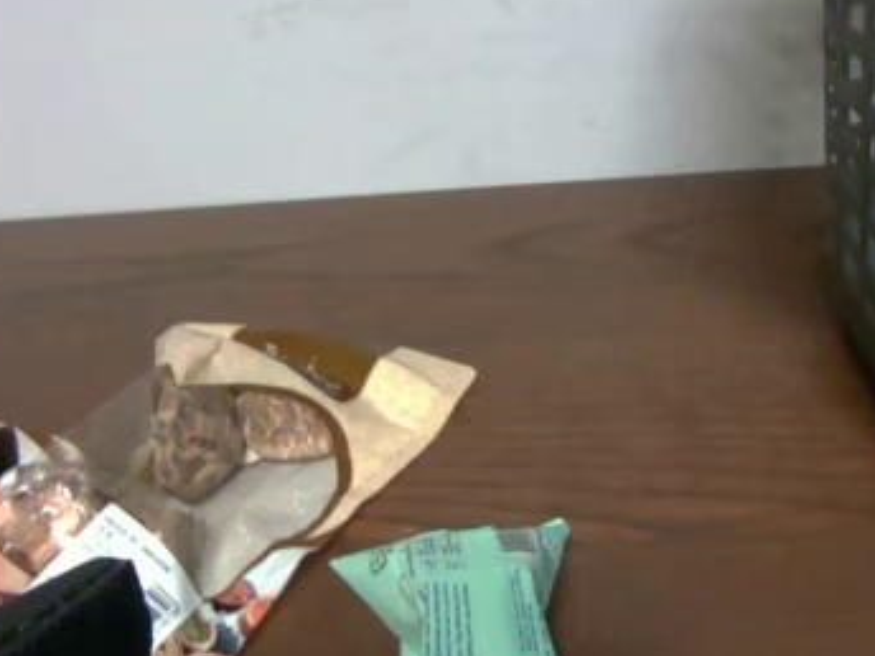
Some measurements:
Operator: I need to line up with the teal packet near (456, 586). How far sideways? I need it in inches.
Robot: Left 0.9 inches.
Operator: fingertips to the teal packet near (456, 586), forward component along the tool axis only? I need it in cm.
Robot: Around 11.7 centimetres.
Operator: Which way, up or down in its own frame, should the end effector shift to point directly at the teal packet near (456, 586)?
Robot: Down.
